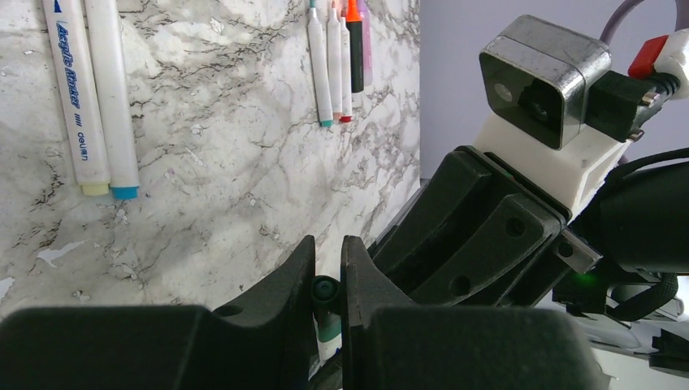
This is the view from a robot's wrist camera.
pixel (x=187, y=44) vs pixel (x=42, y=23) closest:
pixel (x=42, y=23)
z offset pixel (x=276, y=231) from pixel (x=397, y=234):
133 mm
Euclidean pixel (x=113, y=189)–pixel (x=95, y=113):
37 mm
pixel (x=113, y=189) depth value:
170 mm
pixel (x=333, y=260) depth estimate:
408 mm
